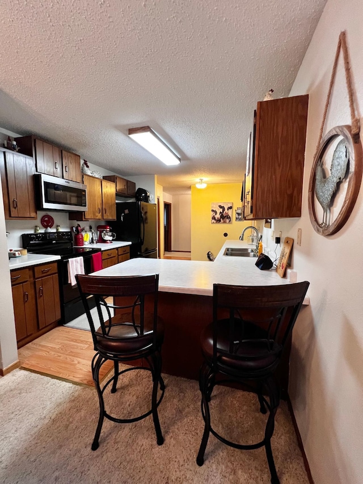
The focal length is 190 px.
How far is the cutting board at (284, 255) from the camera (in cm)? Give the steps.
Edge pixels: (290, 237), (279, 276)
Actual size ≈ 32.0 cm
Size in the image = √((290 - 279)² + (276 - 237)²) = 41 px
Depth = focal length · actual size / size in the image = 190 · 32.0 / 41 = 148.3 cm
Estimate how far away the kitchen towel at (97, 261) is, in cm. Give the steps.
Edge pixels: (96, 252), (97, 271)
Actual size ≈ 29.3 cm
Size in the image = √((97 - 96)² + (271 - 252)²) = 19 px
Depth = focal length · actual size / size in the image = 190 · 29.3 / 19 = 293.0 cm
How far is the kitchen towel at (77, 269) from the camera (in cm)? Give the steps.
Edge pixels: (73, 257), (75, 285)
Actual size ≈ 36.9 cm
Size in the image = √((75 - 73)² + (285 - 257)²) = 28 px
Depth = focal length · actual size / size in the image = 190 · 36.9 / 28 = 250.4 cm
